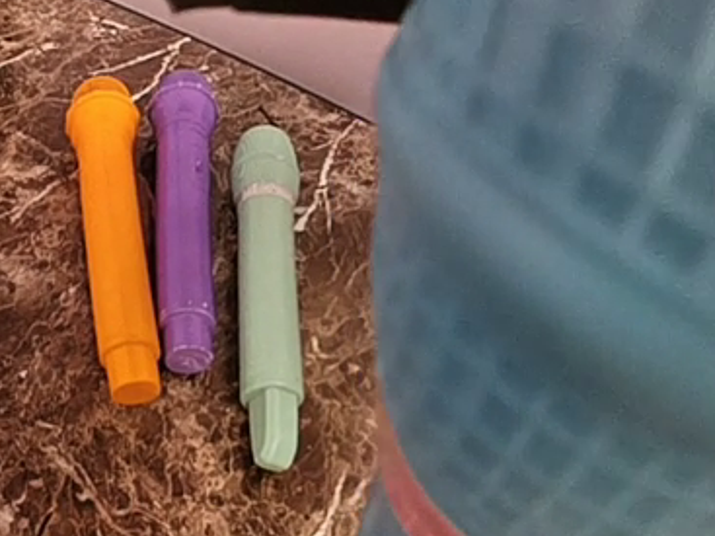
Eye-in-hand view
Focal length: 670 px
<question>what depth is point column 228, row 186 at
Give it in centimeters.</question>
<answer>Approx. 44.7 centimeters.</answer>
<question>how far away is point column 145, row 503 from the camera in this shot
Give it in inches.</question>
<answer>Approx. 11.0 inches.</answer>
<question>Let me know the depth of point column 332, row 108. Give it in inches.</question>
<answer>Approx. 22.3 inches.</answer>
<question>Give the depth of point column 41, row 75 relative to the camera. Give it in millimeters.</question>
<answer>Approx. 470 millimeters.</answer>
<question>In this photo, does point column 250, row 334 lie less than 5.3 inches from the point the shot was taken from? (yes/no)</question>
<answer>No.</answer>
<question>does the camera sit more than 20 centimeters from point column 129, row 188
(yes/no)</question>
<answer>Yes.</answer>
